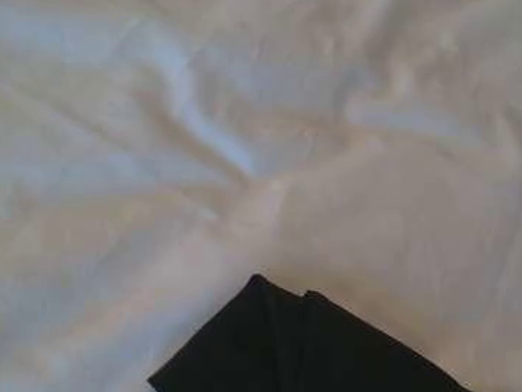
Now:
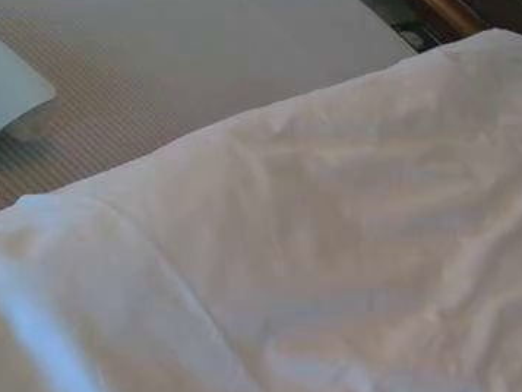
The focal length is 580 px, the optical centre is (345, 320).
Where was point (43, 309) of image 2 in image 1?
out of view
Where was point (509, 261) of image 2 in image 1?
out of view
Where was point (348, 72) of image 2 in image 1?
out of view
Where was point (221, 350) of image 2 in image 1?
out of view
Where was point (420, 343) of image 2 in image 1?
[275, 11]
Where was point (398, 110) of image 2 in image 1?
out of view
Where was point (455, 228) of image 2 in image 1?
out of view
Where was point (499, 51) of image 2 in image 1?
out of view
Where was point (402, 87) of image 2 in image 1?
out of view
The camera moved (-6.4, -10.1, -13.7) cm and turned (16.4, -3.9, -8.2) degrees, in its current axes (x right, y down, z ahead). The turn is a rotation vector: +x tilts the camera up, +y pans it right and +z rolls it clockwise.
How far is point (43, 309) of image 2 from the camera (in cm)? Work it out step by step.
In image 1: out of view, so can't triangulate
Estimated depth ~ 31.8 cm
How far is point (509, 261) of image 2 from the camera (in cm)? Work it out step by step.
In image 1: out of view, so can't triangulate
Estimated depth ~ 69.4 cm
